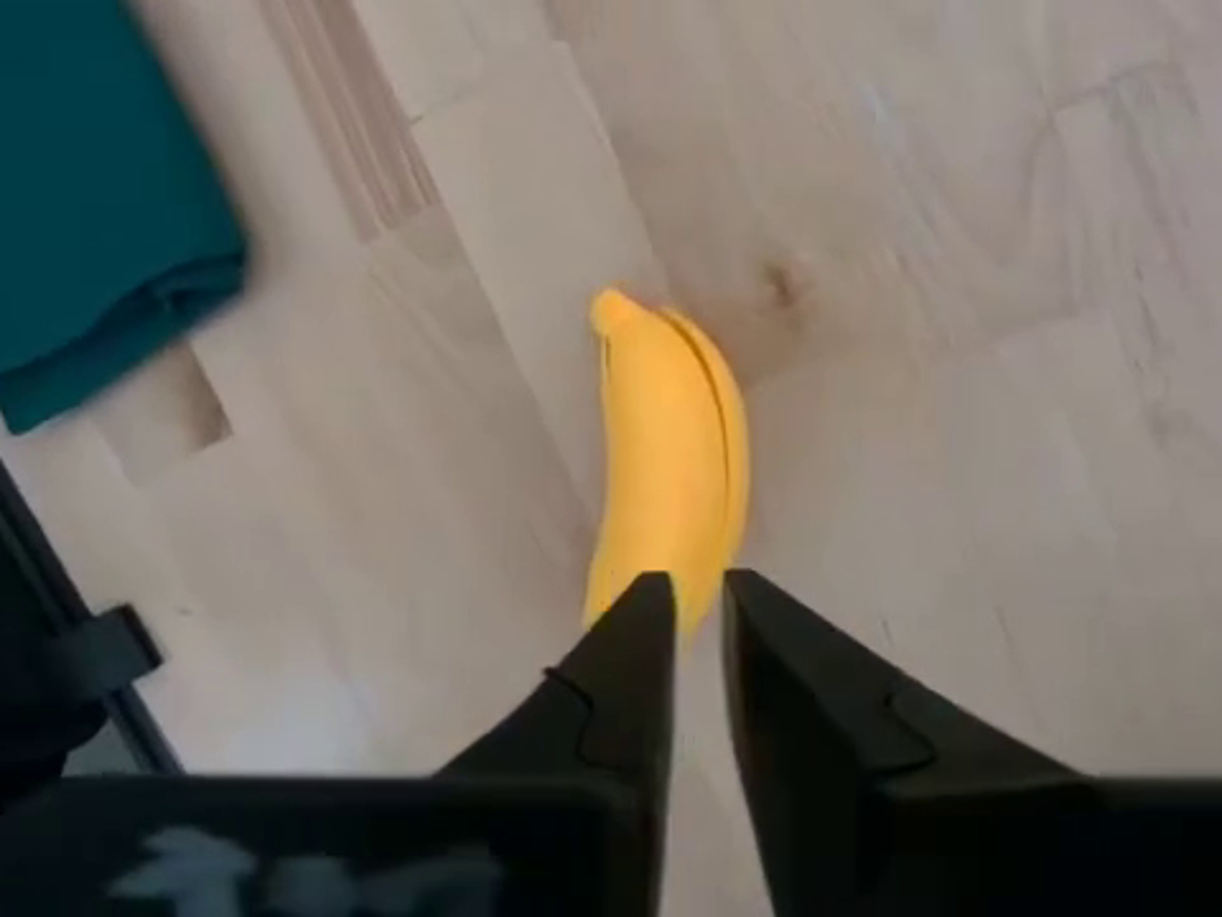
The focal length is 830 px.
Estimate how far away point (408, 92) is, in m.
0.213
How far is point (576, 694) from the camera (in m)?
0.070
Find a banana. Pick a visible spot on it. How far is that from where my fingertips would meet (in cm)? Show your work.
Where the fingertips would meet: at (696, 605), depth ≈ 10.9 cm
Banana: at (670, 396), depth ≈ 20.0 cm
Forward = object depth − fingertip depth = 20.0 − 10.9 = 9.1 cm
Right of the fingertips ≈ 0.3 cm
Down from the fingertips ≈ -3.5 cm
Distance = √(forward² + right² + down²) = √(9.1² + 0.3² + (-3.5)²) = 9.8 cm
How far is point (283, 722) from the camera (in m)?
0.284
